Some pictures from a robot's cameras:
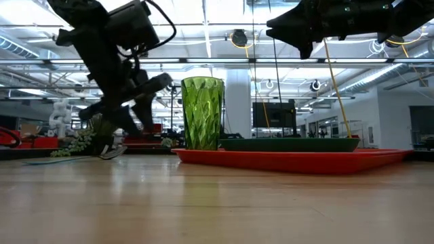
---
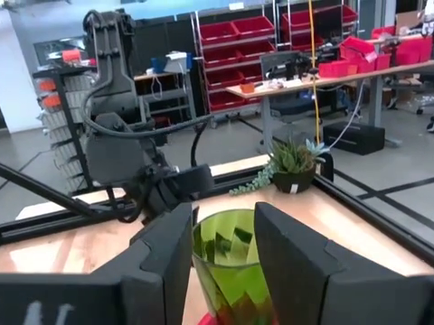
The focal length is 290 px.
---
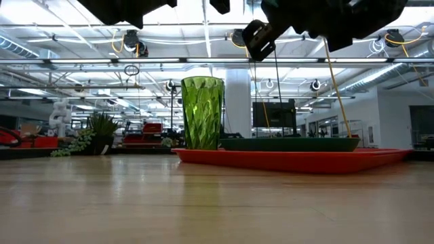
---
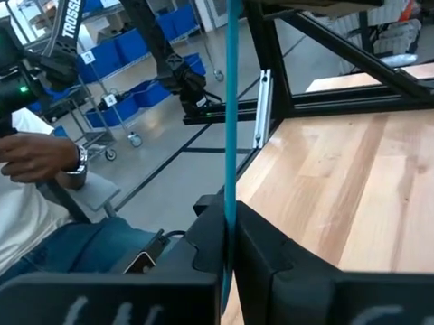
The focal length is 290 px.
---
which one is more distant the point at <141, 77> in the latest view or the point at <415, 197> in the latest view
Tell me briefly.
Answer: The point at <141, 77> in the latest view, it's more distant.
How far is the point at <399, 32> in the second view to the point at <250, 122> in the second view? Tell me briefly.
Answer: Around 6.4 feet, point to point.
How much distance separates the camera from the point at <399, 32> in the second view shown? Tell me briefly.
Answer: It's 10.9 feet away.
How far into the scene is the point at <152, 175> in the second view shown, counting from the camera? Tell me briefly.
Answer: That's 1.2 feet.
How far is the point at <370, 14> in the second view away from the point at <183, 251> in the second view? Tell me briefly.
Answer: I get 18.7 feet.
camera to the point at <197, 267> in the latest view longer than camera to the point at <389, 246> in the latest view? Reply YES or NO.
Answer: NO
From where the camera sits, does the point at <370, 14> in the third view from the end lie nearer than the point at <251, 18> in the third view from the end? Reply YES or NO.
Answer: NO
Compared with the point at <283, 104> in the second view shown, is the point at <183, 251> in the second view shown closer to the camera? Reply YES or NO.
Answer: YES
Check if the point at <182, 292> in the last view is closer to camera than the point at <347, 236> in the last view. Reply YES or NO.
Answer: YES
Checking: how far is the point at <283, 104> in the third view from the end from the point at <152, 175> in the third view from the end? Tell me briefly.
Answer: Roughly 9.7 feet in a straight line.
